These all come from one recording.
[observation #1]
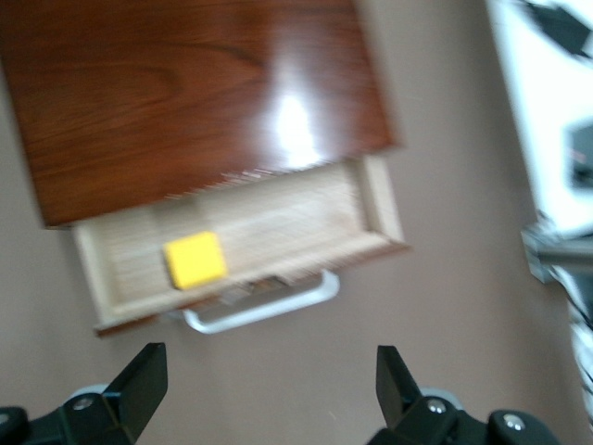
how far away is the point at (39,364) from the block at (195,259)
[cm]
30.2
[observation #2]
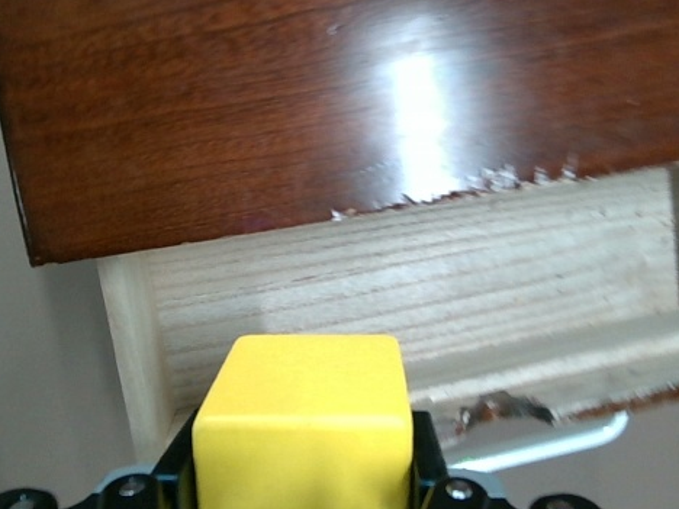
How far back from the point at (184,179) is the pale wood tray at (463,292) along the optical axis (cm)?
11.1
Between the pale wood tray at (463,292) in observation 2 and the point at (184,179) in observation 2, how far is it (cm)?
17.3
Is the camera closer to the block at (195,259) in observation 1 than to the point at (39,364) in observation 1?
yes
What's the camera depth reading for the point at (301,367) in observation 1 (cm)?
55.3
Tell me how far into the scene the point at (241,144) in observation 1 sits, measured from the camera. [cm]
33.8
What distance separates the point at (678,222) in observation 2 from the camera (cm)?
31.9
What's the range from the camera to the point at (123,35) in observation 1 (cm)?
32.4
